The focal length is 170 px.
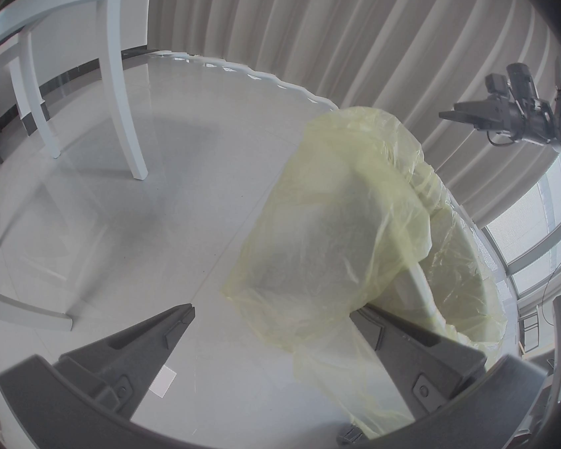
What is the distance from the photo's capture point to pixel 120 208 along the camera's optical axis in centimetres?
26.1

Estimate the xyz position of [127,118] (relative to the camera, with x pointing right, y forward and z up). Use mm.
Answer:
(-258, 195, 182)

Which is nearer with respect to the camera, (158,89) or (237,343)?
(237,343)

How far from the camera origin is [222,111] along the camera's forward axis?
0.551 meters

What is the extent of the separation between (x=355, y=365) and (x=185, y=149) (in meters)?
0.630

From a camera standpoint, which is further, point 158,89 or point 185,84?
point 185,84

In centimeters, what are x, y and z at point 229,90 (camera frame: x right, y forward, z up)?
(-23.9, 68.4, 65.9)

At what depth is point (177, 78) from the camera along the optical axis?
2.128 feet

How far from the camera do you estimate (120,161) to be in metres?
0.308

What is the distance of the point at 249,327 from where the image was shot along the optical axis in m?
0.249

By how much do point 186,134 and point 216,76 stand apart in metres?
0.700

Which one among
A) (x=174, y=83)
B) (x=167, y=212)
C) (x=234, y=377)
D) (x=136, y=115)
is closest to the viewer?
(x=234, y=377)

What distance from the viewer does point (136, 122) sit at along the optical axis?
1.286ft

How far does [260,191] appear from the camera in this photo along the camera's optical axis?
15.76 inches

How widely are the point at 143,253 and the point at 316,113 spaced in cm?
97.8

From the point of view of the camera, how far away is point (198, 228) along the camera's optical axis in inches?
11.98

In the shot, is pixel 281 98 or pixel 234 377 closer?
pixel 234 377

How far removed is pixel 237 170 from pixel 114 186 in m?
0.301

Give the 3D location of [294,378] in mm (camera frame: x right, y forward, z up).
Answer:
(28, 224, -251)

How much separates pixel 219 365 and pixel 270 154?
513 mm

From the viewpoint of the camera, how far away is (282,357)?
23.7cm

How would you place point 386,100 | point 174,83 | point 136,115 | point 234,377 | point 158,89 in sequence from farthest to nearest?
point 386,100
point 174,83
point 158,89
point 136,115
point 234,377

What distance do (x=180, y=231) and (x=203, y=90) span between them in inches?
28.88
